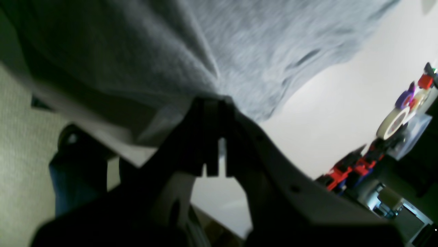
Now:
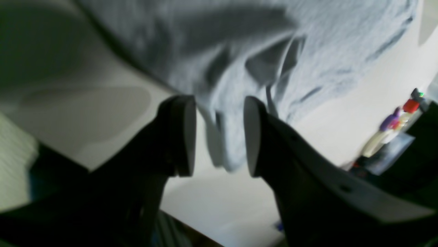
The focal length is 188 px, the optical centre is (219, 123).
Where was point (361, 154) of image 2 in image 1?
[378, 136]
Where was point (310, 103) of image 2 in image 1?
[308, 67]
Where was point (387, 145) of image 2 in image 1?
[405, 126]
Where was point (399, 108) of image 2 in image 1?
[413, 84]
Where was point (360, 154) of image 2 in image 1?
[377, 136]
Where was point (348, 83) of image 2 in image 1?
[350, 47]
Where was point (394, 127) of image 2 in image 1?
[411, 105]
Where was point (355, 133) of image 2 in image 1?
[367, 109]
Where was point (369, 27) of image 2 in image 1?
out of view
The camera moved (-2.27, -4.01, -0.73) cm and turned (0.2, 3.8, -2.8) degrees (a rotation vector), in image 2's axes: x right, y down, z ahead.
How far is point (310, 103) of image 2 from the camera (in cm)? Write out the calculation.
Match in image 1: (308, 67)
Lens distortion: small
Corrected for the turn = (308, 67) rotated by (-0.2, -3.8, 2.8) degrees = (296, 73)
Parallax in y = 73 - 103 = -30 px
Pixels from centre = 73 - 123 = -50 px
Depth = (focal length * move down - pixels from centre * move ahead) / parallax = (188 * (-4.01) - (-50) * (-0.73)) / (-30) = (-753.88 - 36.5) / (-30) = -790.38 / (-30) = 26.3 cm
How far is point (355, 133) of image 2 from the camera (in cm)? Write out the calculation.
Match in image 1: (367, 109)
Lens distortion: small
Corrected for the turn = (367, 109) rotated by (-0.2, -3.8, 2.8) degrees = (348, 117)
Parallax in y = 117 - 133 = -16 px
Pixels from centre = 117 - 123 = -6 px
Depth = (focal length * move down - pixels from centre * move ahead) / parallax = (188 * (-4.01) - (-6) * (-0.73)) / (-16) = (-753.88 - 4.38) / (-16) = -758.26 / (-16) = 47.4 cm
